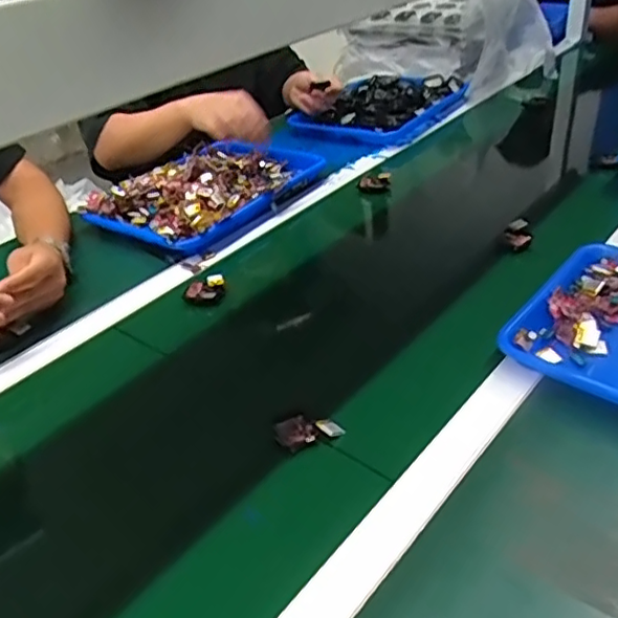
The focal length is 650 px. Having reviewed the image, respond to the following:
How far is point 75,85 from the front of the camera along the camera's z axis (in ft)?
4.470

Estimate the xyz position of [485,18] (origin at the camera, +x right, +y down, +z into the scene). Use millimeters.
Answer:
(332, -547, 1225)

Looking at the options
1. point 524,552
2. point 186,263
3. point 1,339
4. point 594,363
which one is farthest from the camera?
point 186,263

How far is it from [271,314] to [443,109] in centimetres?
57.7

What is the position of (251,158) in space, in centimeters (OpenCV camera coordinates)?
(-9.3, -24.6, 106.4)

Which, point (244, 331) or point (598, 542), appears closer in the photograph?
point (598, 542)

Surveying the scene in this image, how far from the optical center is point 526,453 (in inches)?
21.28

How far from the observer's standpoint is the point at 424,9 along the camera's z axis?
1.327 metres

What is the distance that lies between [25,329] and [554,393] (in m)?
0.578

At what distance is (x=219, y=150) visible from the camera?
3.582 ft

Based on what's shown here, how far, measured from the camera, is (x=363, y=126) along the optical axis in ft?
3.886

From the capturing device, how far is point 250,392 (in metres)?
1.369

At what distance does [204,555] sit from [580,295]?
1.539 ft

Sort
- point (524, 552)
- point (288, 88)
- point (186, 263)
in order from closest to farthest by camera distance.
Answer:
point (524, 552), point (186, 263), point (288, 88)

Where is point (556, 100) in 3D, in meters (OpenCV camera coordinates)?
(0.612, -0.516, 1.607)

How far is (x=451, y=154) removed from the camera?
143.9cm

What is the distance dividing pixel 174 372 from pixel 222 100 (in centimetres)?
62.4

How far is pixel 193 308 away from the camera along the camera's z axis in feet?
2.565

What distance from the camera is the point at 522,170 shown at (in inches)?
69.97

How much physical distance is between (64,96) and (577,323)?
115.7cm

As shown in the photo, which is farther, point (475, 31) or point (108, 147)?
point (475, 31)

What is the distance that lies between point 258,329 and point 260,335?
0.014 meters

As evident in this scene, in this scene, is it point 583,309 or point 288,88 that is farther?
point 288,88
